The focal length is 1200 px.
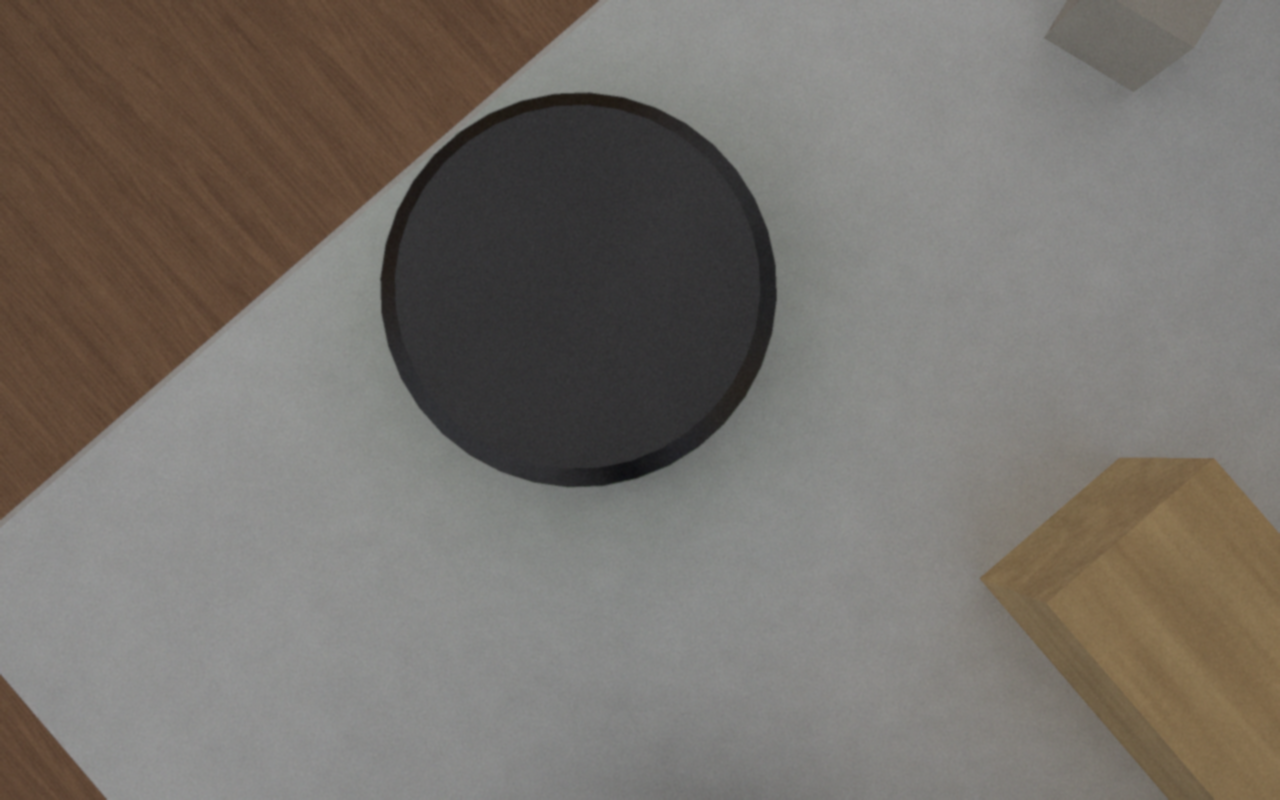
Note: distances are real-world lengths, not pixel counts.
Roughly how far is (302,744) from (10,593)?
0.078 meters

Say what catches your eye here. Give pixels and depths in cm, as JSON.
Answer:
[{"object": "can", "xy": [578, 289], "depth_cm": 25.2}]

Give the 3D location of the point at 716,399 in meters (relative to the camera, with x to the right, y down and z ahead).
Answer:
(0.016, 0.000, 0.251)

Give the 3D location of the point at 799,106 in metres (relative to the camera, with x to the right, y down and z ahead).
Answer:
(0.039, -0.071, 0.289)

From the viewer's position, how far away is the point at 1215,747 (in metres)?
0.236

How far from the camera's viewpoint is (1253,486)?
0.936 feet

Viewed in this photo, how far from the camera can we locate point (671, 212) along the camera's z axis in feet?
0.830

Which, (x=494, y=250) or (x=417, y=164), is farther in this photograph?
(x=417, y=164)

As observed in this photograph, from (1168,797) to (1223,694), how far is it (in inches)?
2.21

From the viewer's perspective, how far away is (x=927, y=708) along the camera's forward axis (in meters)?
0.283

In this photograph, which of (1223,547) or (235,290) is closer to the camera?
(1223,547)

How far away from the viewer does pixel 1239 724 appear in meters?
0.236

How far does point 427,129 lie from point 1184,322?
0.909 metres

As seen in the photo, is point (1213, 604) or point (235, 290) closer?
point (1213, 604)

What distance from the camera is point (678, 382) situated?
9.90 inches

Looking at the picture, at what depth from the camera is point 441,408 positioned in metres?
0.251

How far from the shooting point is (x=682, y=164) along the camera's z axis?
253 mm

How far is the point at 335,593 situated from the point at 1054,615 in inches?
6.35
